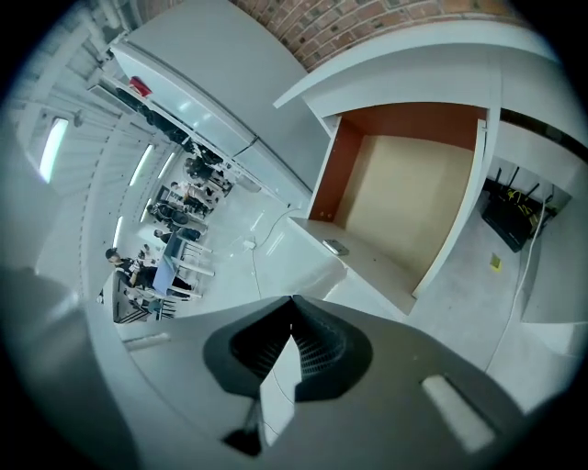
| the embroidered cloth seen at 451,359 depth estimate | Embroidered cloth not found |
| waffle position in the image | Not found |
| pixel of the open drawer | 410,207 |
